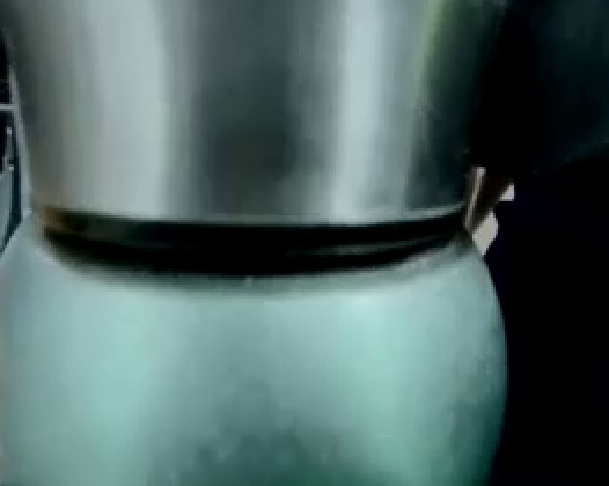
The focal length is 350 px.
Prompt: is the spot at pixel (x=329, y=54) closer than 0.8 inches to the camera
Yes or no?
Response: no

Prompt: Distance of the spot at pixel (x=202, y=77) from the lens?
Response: approx. 1.4 inches

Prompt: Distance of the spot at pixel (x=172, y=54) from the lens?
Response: approx. 1.4 inches

